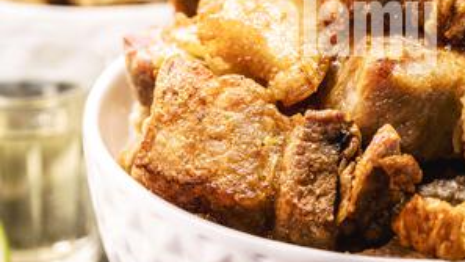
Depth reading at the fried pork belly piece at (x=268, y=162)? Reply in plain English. Estimated at 0.468 meters.
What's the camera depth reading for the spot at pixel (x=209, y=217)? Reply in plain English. Roughly 0.465 meters.
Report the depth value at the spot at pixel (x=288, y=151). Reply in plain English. That's 0.464 meters.
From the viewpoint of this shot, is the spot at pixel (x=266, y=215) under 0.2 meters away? No
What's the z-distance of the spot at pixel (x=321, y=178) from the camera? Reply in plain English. Around 0.460 meters.
